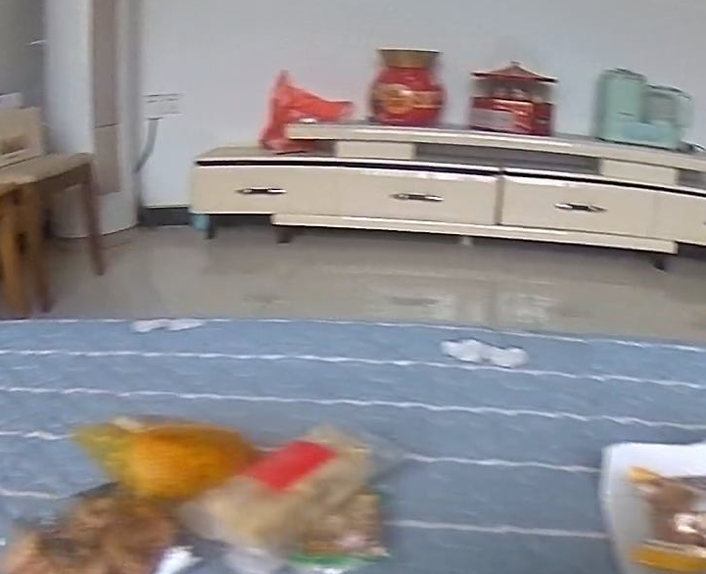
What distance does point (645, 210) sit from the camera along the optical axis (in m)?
2.478

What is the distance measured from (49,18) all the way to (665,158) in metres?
2.304

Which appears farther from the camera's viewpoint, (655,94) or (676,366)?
(655,94)

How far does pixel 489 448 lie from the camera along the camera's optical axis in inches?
16.50

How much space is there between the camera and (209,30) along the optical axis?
8.955 feet

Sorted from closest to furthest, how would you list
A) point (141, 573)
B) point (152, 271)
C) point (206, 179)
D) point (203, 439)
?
1. point (141, 573)
2. point (203, 439)
3. point (152, 271)
4. point (206, 179)

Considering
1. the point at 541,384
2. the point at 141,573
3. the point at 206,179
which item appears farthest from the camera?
the point at 206,179

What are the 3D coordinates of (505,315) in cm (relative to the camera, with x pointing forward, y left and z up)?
(208.5, -43.7, -7.9)

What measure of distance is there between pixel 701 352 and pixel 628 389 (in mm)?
111

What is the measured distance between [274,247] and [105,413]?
2.237 m

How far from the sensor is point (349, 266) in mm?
2462

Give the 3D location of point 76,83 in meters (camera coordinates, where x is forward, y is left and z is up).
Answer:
(2.528, 1.022, 0.792)

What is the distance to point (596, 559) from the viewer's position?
31.7 cm

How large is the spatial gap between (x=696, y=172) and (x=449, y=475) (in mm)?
2570

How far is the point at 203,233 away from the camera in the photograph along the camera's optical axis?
2844 millimetres

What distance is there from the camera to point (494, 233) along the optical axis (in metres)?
2.569

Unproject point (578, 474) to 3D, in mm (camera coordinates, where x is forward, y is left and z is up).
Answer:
(389, -127, -104)

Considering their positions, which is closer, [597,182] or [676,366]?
[676,366]

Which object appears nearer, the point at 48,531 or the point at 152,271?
the point at 48,531

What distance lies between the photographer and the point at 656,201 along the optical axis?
8.076ft

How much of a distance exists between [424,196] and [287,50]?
0.799m

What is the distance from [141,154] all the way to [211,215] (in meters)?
0.421

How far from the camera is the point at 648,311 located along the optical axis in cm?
213.3
